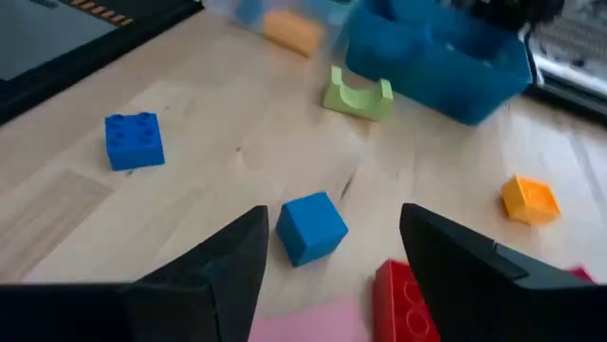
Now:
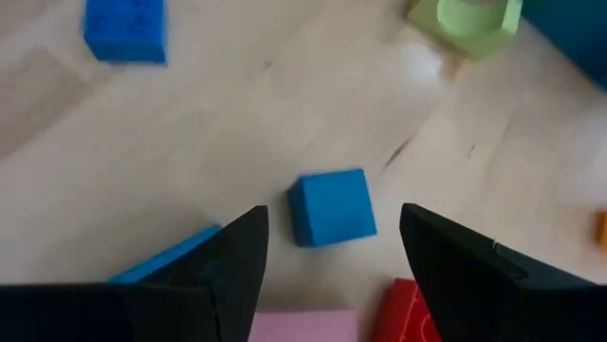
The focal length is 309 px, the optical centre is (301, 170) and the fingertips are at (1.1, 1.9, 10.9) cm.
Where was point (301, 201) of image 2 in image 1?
[289, 223]
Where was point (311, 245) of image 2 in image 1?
[304, 260]
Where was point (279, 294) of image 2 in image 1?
[283, 310]
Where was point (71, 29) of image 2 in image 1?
[89, 154]
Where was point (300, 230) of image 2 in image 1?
[294, 248]
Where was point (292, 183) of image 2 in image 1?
[279, 216]
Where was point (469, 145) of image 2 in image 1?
[394, 173]
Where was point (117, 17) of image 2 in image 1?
[129, 134]
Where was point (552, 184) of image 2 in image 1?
[461, 186]
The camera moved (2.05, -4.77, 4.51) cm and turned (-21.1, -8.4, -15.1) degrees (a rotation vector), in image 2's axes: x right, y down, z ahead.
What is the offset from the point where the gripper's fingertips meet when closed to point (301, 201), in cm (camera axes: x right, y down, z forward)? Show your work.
Same point in image 1: (289, 223)
Lens distortion: small
With the camera's turn undone = (289, 223) rotated by (21.1, 8.4, 15.1) degrees = (336, 110)
Disparity in y = 110 − 201 = -91 px
Pixels from centre = 110 − 170 = -60 px
Depth = (focal length × move down − pixels from centre × move ahead) ÷ disparity = (309 × (-4.77) − (-60) × 4.51) ÷ (-91) = (-1473.93 − (-270.6)) ÷ (-91) = -1203.33 ÷ (-91) = 13.2 cm
Right of the camera = (x − centre x) × depth ÷ focal length = (301 − 301) × 13.2 ÷ 309 = 0.0 cm
Down from the camera = (y − centre y) × depth ÷ focal length = (201 − 170) × 13.2 ÷ 309 = 1.3 cm
Offset = (right, down, depth) − fingertips = (0.0, 1.3, 13.2) − (1.1, 1.9, 10.9) = (-1.1, -0.6, 2.3) cm
Between the fingers? no
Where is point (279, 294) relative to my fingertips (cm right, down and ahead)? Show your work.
Same point in image 1: (283, 310)
Lens distortion: small
With the camera's turn undone = (283, 310) rotated by (21.1, 8.4, 15.1) degrees = (309, 186)
Disparity in y = 186 − 294 = -108 px
Pixels from centre = 186 − 170 = 16 px
Depth = (focal length × move down − pixels from centre × move ahead) ÷ disparity = (309 × (-4.77) − 16 × 4.51) ÷ (-108) = (-1473.93 − 72.16) ÷ (-108) = -1546.09 ÷ (-108) = 14.3 cm
Right of the camera = (x − centre x) × depth ÷ focal length = (279 − 301) × 14.3 ÷ 309 = -1.0 cm
Down from the camera = (y − centre y) × depth ÷ focal length = (294 − 170) × 14.3 ÷ 309 = 5.7 cm
Offset = (right, down, depth) − fingertips = (-1.0, 5.7, 14.3) − (1.1, 1.9, 10.9) = (-2.1, 3.8, 3.4) cm
Between the fingers? no
